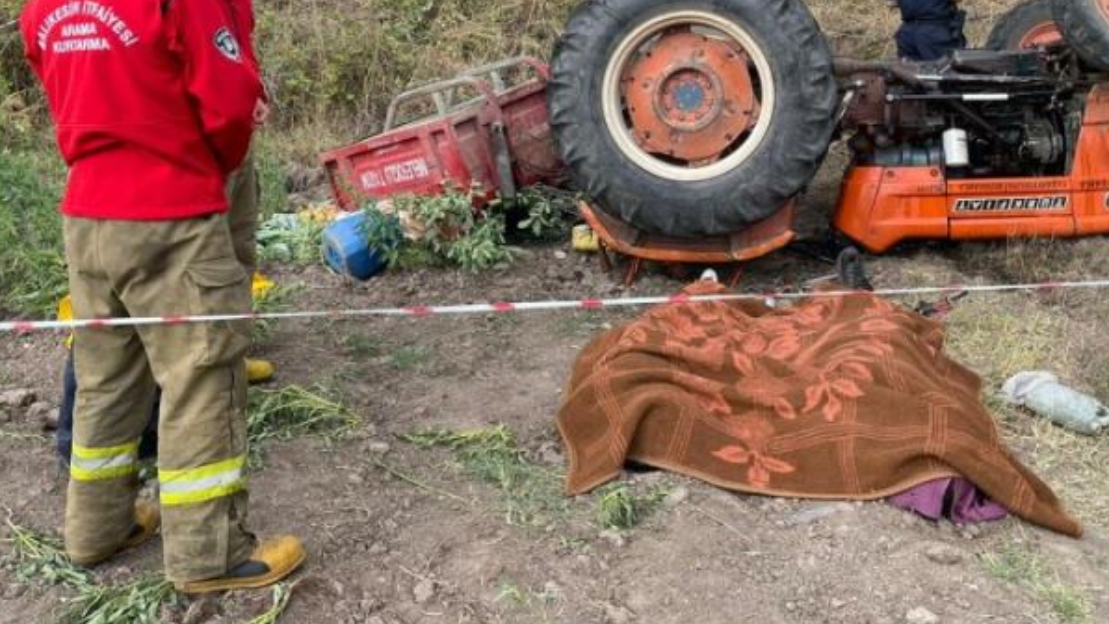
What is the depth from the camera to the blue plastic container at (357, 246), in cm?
530.5
